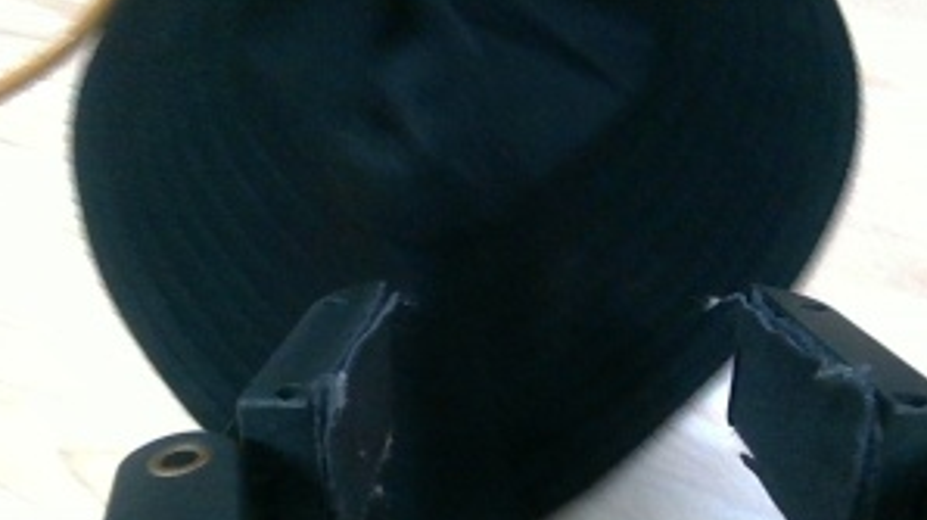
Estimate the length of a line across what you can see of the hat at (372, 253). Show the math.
Real size ≈ 20.1 cm
Edges: (94, 253), (810, 253)
Apparent size = 810 - 94 = 716 px
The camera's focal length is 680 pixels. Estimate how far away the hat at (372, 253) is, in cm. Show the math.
Distance = focal length × real size / apparent size = 680 × 20.1 / 716 = 19.1 cm
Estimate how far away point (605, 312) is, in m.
0.17
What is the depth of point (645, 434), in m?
0.17
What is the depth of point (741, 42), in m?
0.22
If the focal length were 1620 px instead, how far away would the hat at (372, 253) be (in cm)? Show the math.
Distance = focal length × real size / apparent size = 1620 × 20.1 / 716 = 45.5 cm
